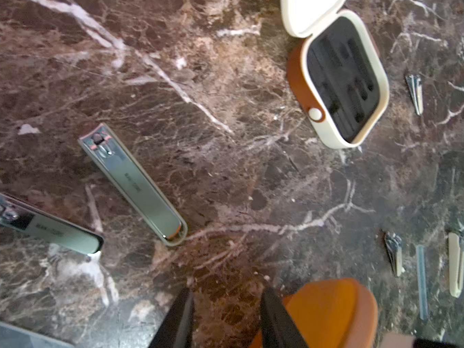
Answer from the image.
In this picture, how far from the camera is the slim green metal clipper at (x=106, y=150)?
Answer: 5.2 inches
